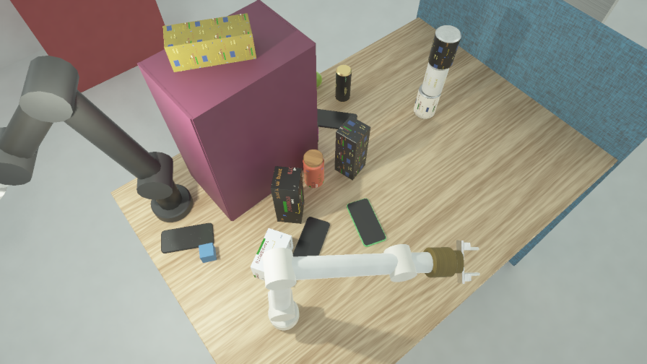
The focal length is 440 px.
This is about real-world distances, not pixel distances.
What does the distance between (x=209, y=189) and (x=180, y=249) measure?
18.9 centimetres

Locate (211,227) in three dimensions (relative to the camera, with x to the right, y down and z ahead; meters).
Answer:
(-0.330, 0.136, 1.289)

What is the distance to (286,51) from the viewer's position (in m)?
1.014

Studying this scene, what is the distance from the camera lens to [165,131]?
8.799 feet

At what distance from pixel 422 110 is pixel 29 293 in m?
2.066

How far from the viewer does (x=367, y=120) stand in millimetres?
1514

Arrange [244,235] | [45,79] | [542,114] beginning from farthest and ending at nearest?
[542,114]
[244,235]
[45,79]

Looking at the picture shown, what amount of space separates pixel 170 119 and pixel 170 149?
1609 mm

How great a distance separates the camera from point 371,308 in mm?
1172

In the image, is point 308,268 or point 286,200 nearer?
point 308,268

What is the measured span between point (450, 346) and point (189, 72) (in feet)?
5.565

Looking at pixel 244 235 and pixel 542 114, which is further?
pixel 542 114

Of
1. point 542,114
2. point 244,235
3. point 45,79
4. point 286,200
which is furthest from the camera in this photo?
point 542,114

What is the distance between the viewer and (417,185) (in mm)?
1375

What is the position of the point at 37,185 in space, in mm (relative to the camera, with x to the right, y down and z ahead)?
(-1625, 18, 2478)

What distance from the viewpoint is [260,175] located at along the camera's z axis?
124.5 centimetres

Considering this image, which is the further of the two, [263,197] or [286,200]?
[263,197]

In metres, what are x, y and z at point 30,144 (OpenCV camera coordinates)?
(-0.629, -0.080, 0.935)

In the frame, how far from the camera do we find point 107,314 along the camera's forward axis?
6.872 ft

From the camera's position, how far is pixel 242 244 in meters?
1.270

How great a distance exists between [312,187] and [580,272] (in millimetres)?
1637

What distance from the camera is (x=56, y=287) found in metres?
2.164

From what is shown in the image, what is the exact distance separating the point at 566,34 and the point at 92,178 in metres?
2.418
